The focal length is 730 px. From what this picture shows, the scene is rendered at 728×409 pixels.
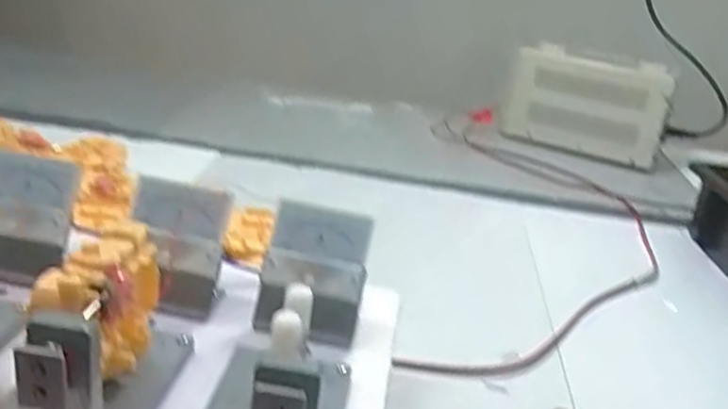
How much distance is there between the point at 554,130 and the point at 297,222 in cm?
77.8

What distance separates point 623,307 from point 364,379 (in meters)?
0.37

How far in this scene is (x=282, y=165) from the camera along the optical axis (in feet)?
2.94

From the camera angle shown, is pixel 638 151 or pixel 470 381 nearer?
pixel 470 381

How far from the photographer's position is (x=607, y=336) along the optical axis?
2.090ft

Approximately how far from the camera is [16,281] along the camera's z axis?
0.45 m

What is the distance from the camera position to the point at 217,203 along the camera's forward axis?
1.472 feet

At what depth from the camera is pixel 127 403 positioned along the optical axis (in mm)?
367

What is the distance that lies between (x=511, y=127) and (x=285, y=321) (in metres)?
0.83

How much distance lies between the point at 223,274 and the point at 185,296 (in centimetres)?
3.0

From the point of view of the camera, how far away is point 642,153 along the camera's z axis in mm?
1107

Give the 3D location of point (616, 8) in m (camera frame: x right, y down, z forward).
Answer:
(0.581, -0.453, 1.676)

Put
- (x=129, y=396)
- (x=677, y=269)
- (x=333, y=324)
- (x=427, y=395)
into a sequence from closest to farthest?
1. (x=129, y=396)
2. (x=333, y=324)
3. (x=427, y=395)
4. (x=677, y=269)

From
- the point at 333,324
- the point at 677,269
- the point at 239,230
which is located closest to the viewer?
the point at 333,324

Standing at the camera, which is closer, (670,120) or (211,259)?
(211,259)

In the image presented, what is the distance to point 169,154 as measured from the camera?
0.86 metres

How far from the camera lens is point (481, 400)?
522 mm

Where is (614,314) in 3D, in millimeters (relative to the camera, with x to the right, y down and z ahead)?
(234, 102, 678)

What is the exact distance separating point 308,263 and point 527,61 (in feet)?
2.51

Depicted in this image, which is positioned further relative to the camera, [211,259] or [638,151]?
[638,151]

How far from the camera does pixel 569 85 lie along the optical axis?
1101 millimetres

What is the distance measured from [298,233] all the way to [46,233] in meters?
0.16

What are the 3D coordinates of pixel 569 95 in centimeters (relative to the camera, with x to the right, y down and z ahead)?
(31.2, -16.5, 110.5)
